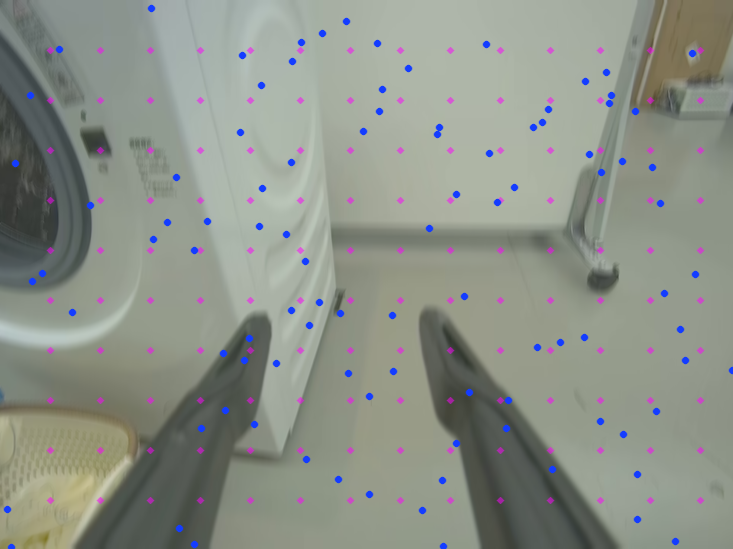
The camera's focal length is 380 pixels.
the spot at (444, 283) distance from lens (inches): 36.9
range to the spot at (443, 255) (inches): 41.2
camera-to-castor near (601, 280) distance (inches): 34.3
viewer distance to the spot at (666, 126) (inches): 82.6
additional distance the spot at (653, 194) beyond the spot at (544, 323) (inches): 20.7
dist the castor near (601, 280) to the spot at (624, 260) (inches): 7.1
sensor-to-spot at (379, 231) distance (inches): 41.6
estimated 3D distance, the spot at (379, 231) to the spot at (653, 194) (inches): 39.2
